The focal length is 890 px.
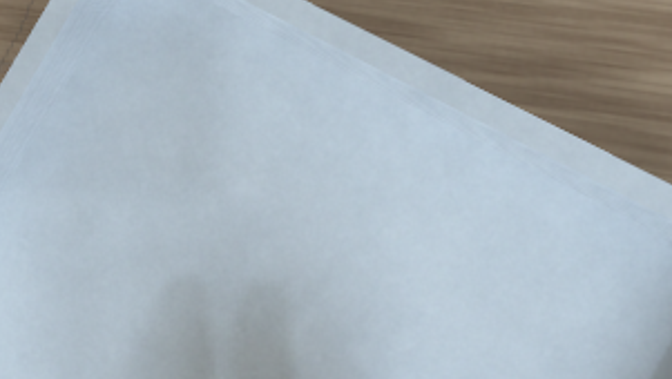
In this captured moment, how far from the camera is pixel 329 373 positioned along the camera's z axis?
0.183 m

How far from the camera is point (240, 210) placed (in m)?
0.190

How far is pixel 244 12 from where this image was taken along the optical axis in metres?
0.190

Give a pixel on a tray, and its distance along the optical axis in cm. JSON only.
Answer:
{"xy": [264, 273], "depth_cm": 18.7}

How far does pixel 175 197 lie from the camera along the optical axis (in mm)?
191

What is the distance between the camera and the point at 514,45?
19.4 cm

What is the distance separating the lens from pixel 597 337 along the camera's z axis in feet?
0.595

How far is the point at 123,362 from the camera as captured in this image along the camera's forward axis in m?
0.187
